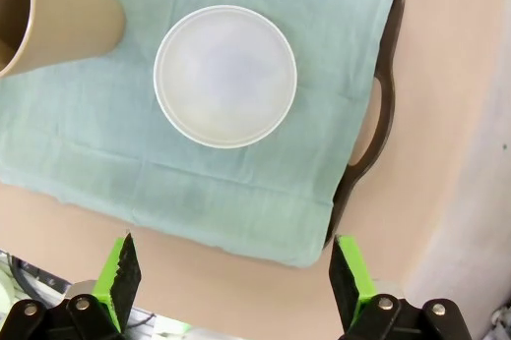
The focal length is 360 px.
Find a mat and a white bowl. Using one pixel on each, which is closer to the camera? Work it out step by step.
Mat: pixel (205, 186), depth ≈ 35.8 cm
White bowl: pixel (224, 76), depth ≈ 32.0 cm
Compare the depths: 32.0 < 35.8
Closer: white bowl
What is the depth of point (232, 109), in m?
0.33
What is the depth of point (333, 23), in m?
0.30
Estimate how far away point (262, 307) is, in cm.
40.2
